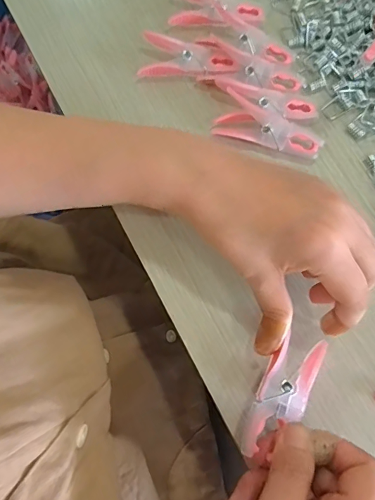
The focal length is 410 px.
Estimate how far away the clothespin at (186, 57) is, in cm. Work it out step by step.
Edges: (136, 74), (237, 68)
Real size ≈ 8.0 cm
Size in the image = √((237 − 136)² + (74 − 68)²) = 101 px
Distance = focal length × real size ÷ size in the image = 410 × 8.0 ÷ 101 = 32.5 cm
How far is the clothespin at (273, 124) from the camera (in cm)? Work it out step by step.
Edges: (227, 113), (313, 159)
Real size ≈ 7.3 cm
Size in the image = √((313 − 227)² + (159 − 113)²) = 98 px
Distance = focal length × real size ÷ size in the image = 410 × 7.3 ÷ 98 = 30.5 cm
